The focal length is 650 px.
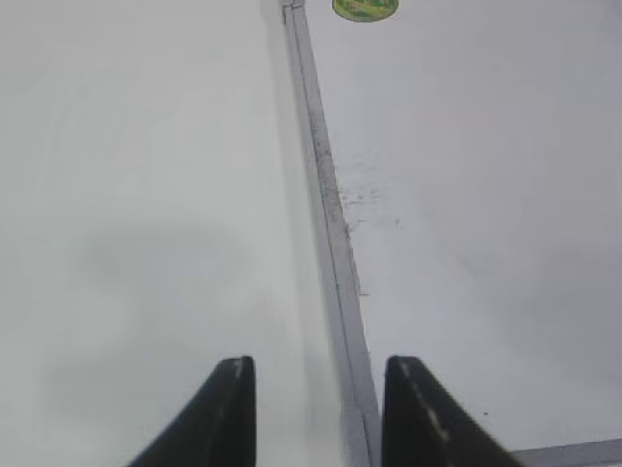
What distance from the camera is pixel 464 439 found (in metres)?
0.088

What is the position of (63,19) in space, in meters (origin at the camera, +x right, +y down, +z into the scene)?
(-0.218, -0.189, 0.574)

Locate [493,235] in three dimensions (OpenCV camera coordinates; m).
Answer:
(0.112, 0.001, 0.400)

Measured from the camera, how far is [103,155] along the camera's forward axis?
0.461m

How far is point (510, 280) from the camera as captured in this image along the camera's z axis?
0.378 meters

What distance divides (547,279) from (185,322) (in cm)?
21.1

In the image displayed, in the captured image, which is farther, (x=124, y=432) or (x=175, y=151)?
(x=175, y=151)

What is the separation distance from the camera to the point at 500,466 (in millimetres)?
82

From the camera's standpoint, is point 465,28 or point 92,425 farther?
point 465,28

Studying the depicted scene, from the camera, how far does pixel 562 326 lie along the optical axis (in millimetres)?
358

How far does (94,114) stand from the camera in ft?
1.608

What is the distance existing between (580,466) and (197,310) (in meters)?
0.214

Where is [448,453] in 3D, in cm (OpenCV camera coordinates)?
(1.8, 2.8, 8.4)

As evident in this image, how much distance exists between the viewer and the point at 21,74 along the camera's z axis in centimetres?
52.4

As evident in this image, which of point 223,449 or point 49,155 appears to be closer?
point 223,449

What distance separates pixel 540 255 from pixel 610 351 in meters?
0.068

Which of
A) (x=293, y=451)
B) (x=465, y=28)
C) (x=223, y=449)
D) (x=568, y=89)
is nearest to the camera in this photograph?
(x=223, y=449)

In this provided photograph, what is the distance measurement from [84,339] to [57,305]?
0.032 meters

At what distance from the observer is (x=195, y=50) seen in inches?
21.20

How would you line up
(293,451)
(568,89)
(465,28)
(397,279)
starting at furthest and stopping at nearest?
(465,28), (568,89), (397,279), (293,451)

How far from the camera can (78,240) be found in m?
0.411

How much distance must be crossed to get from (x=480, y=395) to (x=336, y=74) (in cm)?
27.8

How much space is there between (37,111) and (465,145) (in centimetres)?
32.0
